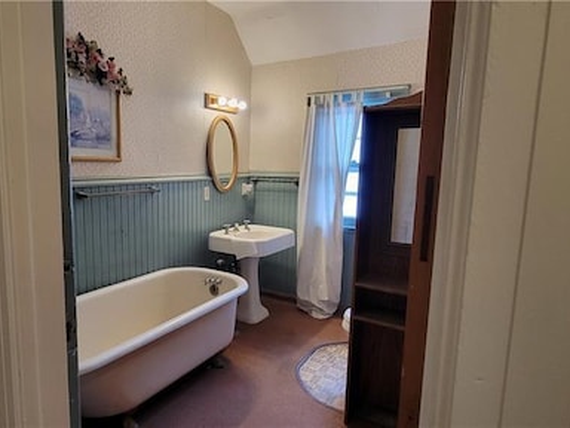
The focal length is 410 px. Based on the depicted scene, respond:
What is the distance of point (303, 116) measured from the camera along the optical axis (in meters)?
3.59

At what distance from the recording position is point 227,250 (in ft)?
10.6

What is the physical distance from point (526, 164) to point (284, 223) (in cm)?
347

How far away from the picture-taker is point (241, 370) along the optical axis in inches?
102

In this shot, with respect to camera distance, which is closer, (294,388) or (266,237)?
(294,388)

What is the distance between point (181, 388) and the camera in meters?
2.34

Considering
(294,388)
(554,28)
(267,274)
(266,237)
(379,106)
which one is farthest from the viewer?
(267,274)

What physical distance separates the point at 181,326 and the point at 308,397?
84 centimetres

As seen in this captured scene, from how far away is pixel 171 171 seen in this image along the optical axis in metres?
2.97

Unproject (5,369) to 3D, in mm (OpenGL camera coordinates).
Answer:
(-487, -271, -662)

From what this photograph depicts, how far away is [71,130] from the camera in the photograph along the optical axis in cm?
217

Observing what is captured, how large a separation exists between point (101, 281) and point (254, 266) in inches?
50.2

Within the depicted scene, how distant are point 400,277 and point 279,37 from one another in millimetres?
2244

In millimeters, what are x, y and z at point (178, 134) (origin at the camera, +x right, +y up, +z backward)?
(-793, 590, -2993)

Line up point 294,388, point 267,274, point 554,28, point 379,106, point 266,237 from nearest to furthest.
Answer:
point 554,28, point 379,106, point 294,388, point 266,237, point 267,274

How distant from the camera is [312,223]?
3574 mm

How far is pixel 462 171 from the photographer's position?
39 cm

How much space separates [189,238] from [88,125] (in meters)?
1.22

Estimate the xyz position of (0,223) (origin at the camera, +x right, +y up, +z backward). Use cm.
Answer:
(-46, -2, -62)

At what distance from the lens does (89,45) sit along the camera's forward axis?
2.22m

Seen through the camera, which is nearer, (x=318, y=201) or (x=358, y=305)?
(x=358, y=305)

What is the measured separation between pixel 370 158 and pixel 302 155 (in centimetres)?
159

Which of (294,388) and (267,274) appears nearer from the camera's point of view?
(294,388)
